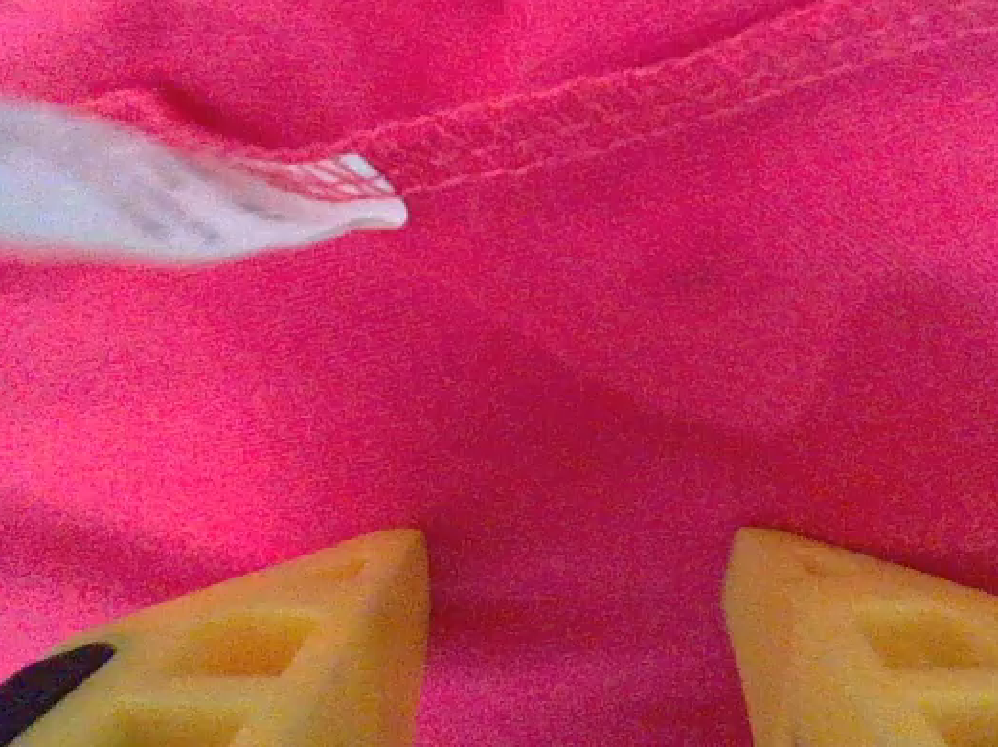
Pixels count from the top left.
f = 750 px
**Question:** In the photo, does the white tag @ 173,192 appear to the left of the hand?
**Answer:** Yes.

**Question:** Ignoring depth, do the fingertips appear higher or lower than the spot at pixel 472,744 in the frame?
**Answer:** Higher.

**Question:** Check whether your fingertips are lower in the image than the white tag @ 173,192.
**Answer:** Yes.

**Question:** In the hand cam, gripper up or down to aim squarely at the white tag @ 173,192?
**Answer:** Up.

